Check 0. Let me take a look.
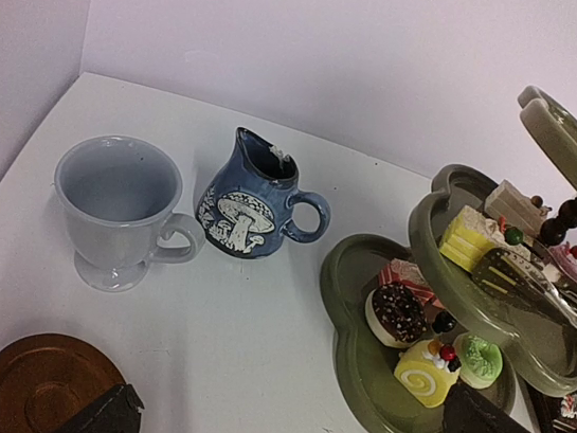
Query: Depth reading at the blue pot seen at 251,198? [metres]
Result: about 0.307m
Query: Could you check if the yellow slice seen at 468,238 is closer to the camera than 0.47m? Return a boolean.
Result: true
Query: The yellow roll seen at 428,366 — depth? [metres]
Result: about 0.285m
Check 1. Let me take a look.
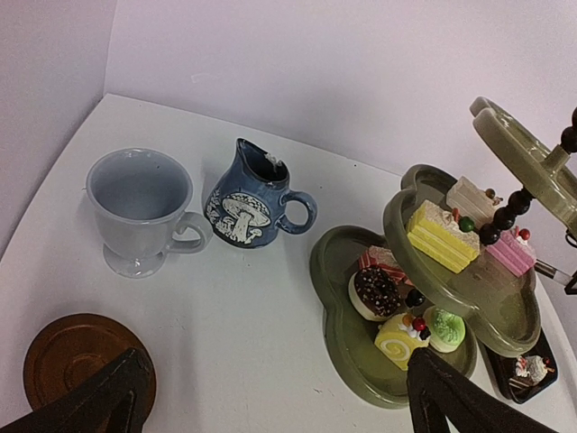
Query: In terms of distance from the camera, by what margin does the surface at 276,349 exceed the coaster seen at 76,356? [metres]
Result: about 0.087m
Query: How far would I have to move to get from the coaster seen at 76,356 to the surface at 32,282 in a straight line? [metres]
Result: about 0.088m
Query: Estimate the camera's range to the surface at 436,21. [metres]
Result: about 0.428m
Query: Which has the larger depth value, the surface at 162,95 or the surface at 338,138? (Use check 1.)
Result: the surface at 338,138
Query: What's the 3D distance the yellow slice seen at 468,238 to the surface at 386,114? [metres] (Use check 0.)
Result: about 0.389m
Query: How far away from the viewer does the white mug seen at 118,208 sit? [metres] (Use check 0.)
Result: about 0.264m
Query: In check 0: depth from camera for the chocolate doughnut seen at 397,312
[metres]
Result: about 0.329m
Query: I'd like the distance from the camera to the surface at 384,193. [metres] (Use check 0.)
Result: about 0.534m
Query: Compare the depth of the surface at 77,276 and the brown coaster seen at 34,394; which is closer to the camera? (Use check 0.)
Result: the brown coaster seen at 34,394
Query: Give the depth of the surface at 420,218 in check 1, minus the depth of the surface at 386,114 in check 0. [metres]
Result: -0.328m
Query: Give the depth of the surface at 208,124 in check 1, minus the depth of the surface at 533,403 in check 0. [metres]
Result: 0.150m
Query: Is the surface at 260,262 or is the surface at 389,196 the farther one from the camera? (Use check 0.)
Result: the surface at 389,196
